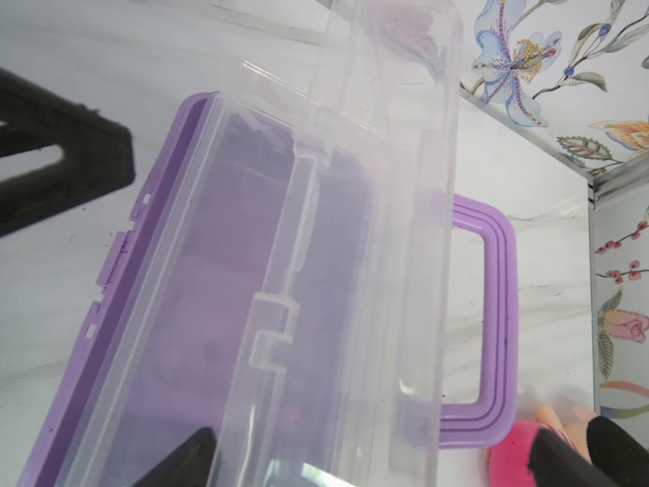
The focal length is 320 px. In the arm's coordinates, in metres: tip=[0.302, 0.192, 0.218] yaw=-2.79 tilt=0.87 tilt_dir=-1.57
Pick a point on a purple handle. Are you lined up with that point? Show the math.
Purple handle: at (477, 423)
Going straight down, the gripper lands at: (278, 407)
Offset right in the image ~ 0.077 m
Offset up in the image ~ 0.001 m
Image right, in the arm's axes = (cos(yaw), sin(yaw)) = (cos(-2.79), sin(-2.79)) = (-0.939, -0.344)
Image up, in the arm's axes = (-sin(yaw), cos(yaw)) = (0.344, -0.939)
Move = offset right * image right + offset up * image up = 0.077 * (-0.939, -0.344) + 0.001 * (0.344, -0.939) = (-0.072, -0.027) m
Goal = tip + move = (0.302, 0.192) + (-0.072, -0.027) = (0.230, 0.165) m
Length of the move = sqrt((-0.072)**2 + (-0.027)**2) = 0.077 m
Lined up (within 0.02 m)? 0.077 >= 0.02, so no
